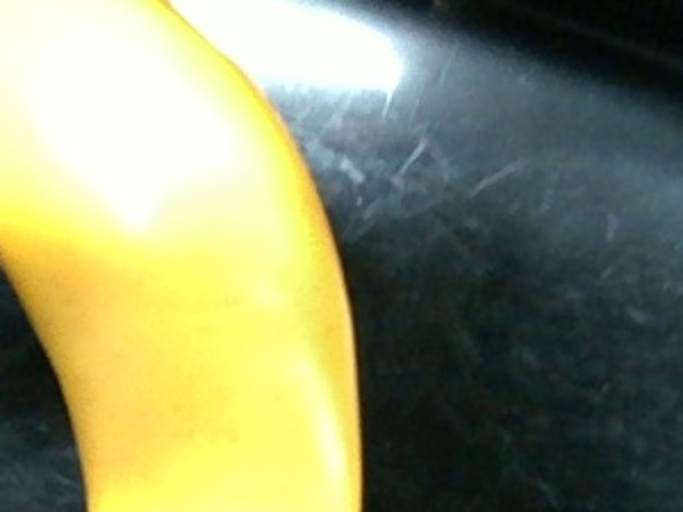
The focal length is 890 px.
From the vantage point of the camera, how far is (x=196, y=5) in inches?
5.00

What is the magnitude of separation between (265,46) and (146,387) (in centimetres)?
5.6

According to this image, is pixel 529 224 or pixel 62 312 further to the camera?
pixel 529 224

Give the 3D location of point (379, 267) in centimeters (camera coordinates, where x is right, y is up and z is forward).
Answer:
(0.5, -0.2, 13.3)

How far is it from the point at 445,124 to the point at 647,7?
0.030 meters

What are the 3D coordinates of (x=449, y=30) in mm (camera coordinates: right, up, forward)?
(15, 32, 130)

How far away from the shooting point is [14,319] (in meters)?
0.129

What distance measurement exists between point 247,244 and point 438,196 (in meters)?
0.042

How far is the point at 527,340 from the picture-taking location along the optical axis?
0.136 meters

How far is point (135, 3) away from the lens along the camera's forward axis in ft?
0.343

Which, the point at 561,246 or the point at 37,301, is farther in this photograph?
the point at 561,246

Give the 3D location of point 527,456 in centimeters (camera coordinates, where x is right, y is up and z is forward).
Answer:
(2.8, -3.1, 13.8)

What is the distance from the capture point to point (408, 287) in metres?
0.133

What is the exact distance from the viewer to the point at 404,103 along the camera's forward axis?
0.429ft

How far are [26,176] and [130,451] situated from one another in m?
0.033

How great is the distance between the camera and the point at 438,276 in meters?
0.134

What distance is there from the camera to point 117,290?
0.318 ft

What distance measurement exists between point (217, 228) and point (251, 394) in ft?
0.062

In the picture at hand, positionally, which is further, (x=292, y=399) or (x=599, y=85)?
(x=599, y=85)

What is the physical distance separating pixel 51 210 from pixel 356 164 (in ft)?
0.161

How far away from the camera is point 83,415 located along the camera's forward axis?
0.326 ft
